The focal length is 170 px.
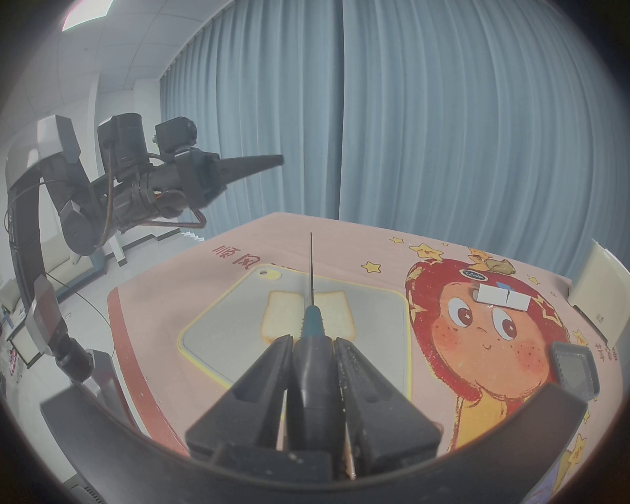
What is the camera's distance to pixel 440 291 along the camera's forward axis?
0.235 m

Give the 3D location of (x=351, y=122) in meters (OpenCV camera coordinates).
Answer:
(0.190, -0.677, 0.748)

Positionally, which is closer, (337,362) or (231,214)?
(337,362)

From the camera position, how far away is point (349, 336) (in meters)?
0.168

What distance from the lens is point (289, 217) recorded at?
56.5cm

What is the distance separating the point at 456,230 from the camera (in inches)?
29.14

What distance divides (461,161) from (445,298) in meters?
0.802

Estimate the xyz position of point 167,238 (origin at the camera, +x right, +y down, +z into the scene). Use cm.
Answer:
(-255.2, -24.5, 238.2)

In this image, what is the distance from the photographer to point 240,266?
12.07 inches

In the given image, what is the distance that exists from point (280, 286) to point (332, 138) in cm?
91.8

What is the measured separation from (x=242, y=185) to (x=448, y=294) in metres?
1.568

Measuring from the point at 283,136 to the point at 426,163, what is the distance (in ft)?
2.897

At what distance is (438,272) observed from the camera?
0.282 m

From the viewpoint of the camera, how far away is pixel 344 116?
730mm

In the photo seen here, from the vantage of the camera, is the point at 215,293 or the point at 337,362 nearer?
the point at 337,362

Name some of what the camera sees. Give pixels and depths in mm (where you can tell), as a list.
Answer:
- toasted bread slice [283, 317]: 188 mm
- small dark grey tray [574, 368]
- white cutting board [217, 331]: 178 mm
- knife [311, 265]

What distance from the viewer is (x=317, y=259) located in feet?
1.076

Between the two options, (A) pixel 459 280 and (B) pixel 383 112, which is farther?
(B) pixel 383 112
